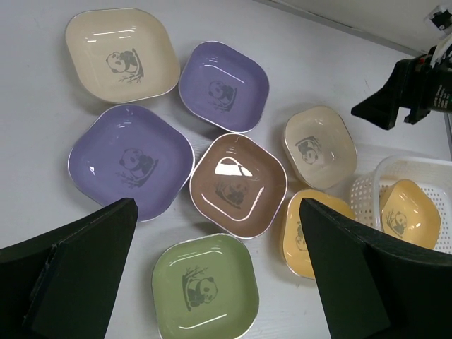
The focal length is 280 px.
how far do the fingers have to go forward to get to the cream plate at <121, 51>
Give it in centimeters. Round it.
Answer:
33
What is the remaining forward travel for the fingers to reach the green plate at <205, 287>? Give it in centimeters. Round it.
Answer:
4
Tell me whether the purple plate at <131, 155> is left or right of the end effector.
Answer:
left
What's the remaining forward stroke to the purple plate at <131, 155>? Give it in centimeters. Round it.
Answer:
19
How far apart are the jaw tips and the yellow plate at <295, 254>? Give it in centimeters. Round it.
Answer:
36
Which way is the cream plate at <121, 51> from the gripper, left or right?
Answer:
left
In which direction and by how much should the end effector translate sideways to align with the green plate at <205, 287>? Give it in centimeters. Round it. Positive means right.
Answer:
-3
